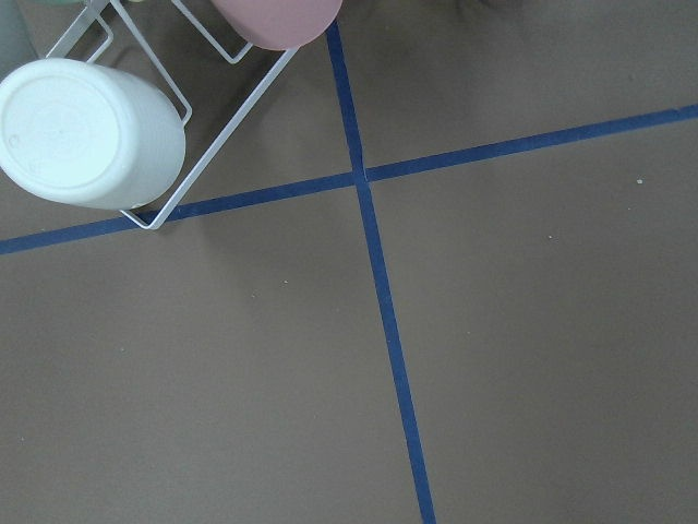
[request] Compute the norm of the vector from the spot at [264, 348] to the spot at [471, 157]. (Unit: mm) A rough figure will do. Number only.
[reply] 200
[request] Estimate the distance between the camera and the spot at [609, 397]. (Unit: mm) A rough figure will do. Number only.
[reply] 365
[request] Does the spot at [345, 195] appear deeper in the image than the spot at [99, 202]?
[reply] Yes
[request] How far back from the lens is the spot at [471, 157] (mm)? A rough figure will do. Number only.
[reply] 360
